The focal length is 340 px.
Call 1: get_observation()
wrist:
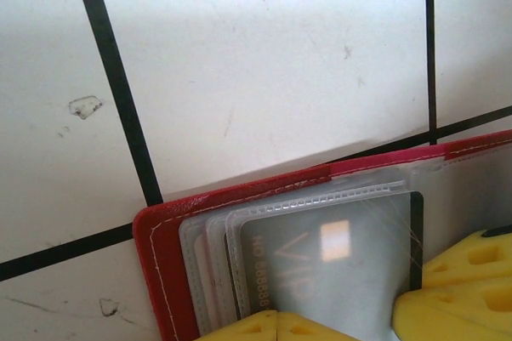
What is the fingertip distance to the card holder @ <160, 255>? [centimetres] Approximately 3.8 centimeters.
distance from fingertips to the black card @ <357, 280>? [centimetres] That's about 2.9 centimeters.
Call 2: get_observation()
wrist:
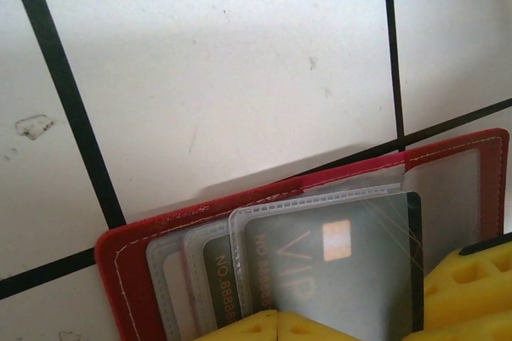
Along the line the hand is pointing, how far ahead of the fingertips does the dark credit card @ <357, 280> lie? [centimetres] Estimated 0.9 centimeters.
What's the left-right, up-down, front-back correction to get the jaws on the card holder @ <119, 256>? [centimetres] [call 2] It needs 3.6 centimeters left, 2.8 centimeters up and 0.5 centimeters back.
